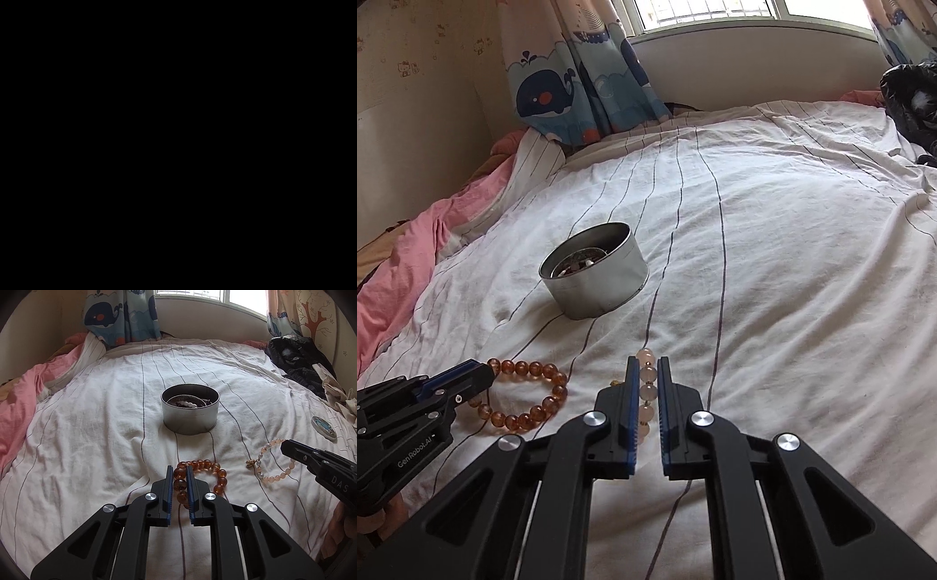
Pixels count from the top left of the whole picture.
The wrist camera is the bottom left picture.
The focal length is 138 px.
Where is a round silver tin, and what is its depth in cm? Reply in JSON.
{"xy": [190, 411], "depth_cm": 19.0}
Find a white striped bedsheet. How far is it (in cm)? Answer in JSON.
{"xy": [89, 423], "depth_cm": 20.1}
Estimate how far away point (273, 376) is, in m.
0.479
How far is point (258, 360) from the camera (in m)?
0.650
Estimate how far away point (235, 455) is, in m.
0.180
